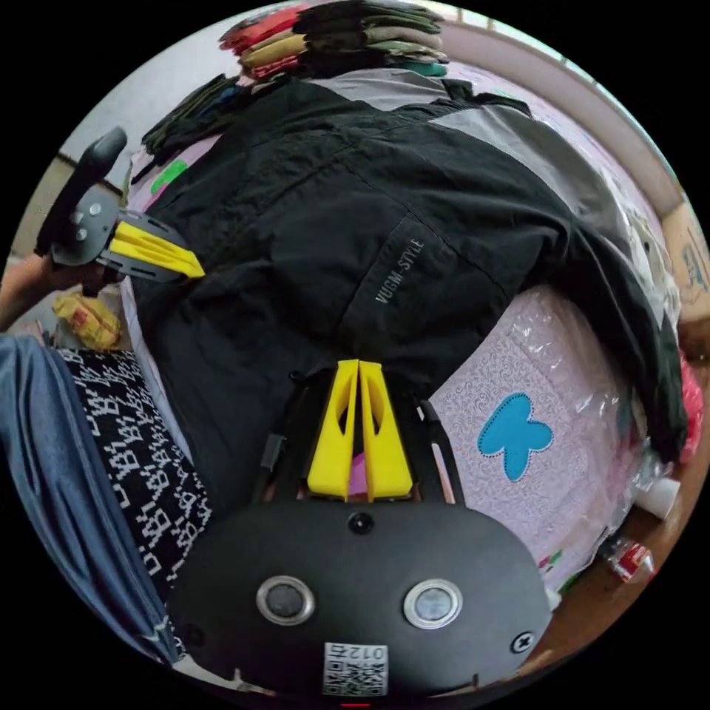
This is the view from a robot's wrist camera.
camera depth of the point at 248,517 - 0.04 m
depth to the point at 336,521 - 0.04 m
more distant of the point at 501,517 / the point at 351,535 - the point at 501,517
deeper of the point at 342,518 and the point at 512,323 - the point at 512,323
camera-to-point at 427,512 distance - 0.05 m
